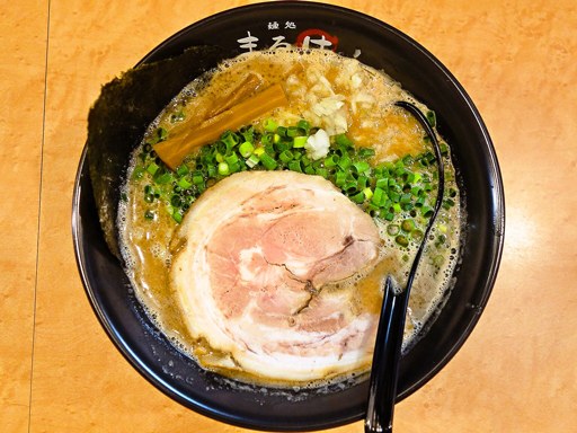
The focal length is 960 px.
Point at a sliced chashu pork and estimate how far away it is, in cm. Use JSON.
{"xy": [276, 275], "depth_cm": 46.2}
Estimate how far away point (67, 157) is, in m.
0.475
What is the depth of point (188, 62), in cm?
45.1
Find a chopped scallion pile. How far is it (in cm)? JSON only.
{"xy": [289, 152], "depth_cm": 45.6}
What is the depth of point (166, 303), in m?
0.464
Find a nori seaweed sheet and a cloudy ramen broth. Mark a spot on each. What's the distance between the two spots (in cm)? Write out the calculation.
Nori seaweed sheet: pixel (133, 122), depth ≈ 45.5 cm
Cloudy ramen broth: pixel (326, 111), depth ≈ 45.6 cm
Difference in the image plane ≈ 9.2 cm
Depth difference = 45.6 - 45.5 = 0.1 cm
Distance = √(difference in the image plane² + depth difference²) = √(9.2² + 0.1²) = 9.2 cm
